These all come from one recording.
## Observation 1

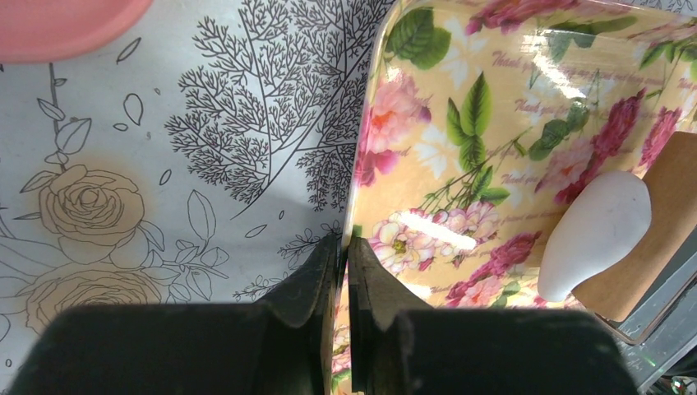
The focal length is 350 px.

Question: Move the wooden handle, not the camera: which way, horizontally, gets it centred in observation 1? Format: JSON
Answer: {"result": "left"}

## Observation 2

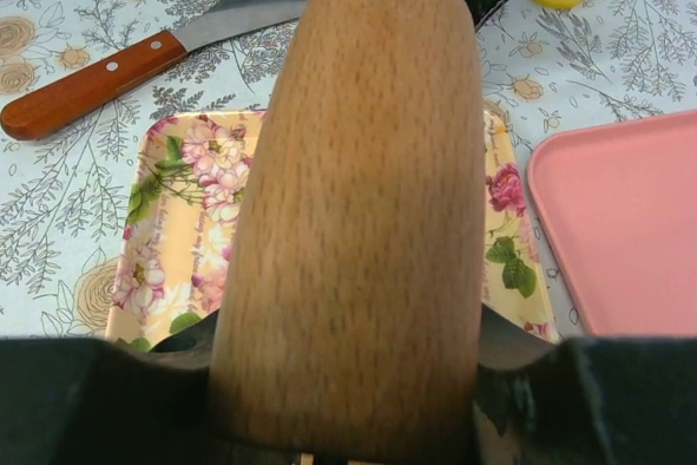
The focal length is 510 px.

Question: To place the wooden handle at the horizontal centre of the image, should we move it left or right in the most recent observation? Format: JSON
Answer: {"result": "right"}

